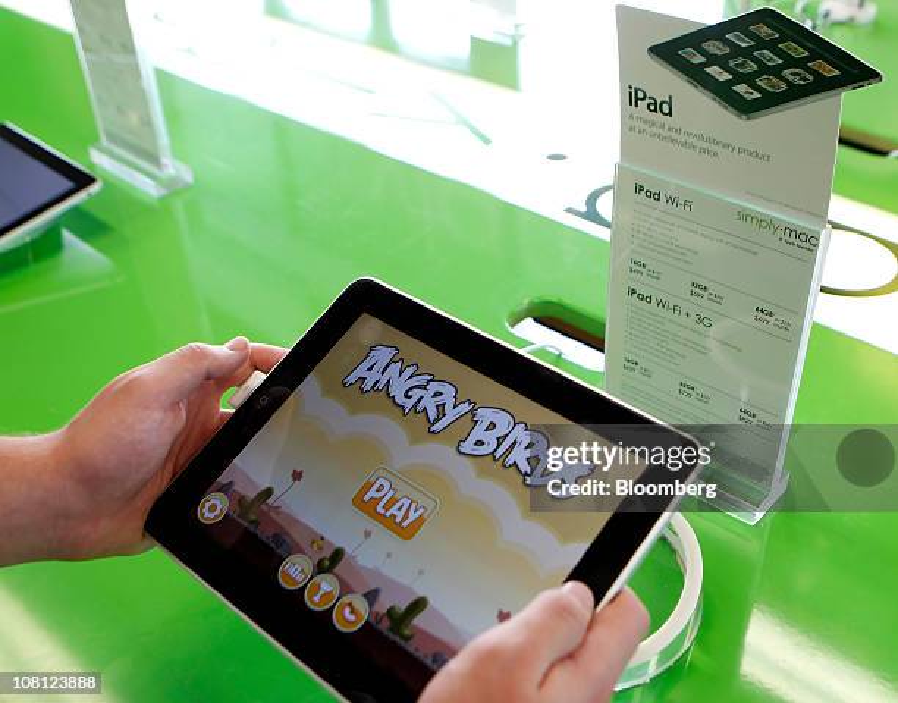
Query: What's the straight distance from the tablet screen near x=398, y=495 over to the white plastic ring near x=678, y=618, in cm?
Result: approx 15.0cm
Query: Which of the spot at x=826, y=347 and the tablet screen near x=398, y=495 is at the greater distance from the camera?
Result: The spot at x=826, y=347, I'd say.
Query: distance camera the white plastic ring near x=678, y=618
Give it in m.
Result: The camera is 0.759m from the white plastic ring near x=678, y=618.
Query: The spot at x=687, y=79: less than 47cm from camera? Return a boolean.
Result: false
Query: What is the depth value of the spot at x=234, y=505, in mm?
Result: Its depth is about 761mm.
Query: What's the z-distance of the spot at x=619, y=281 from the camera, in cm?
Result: Roughly 81.1cm.
